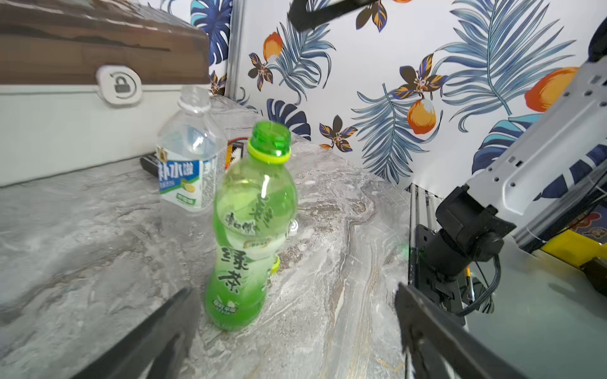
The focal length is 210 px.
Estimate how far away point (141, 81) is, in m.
0.341
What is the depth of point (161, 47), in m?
0.345
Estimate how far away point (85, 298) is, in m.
0.221
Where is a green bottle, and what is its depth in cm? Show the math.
Position in the image: (256, 198)
Edge pixels: (213, 213), (285, 238)
Size in the image = sqrt((285 - 213)^2 + (238 - 213)^2) = 76 px
Actual size: about 6.0 cm
Depth = focal length * actual size / size in the image = 210 * 6.0 / 76 = 16.6 cm
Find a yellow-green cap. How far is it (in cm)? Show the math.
Position in the image: (270, 137)
Edge pixels: (248, 141), (290, 142)
Size in the image = sqrt((290 - 248)^2 + (142 - 141)^2) = 42 px
Actual size: about 3.1 cm
Depth = focal length * actual size / size in the image = 210 * 3.1 / 42 = 15.5 cm
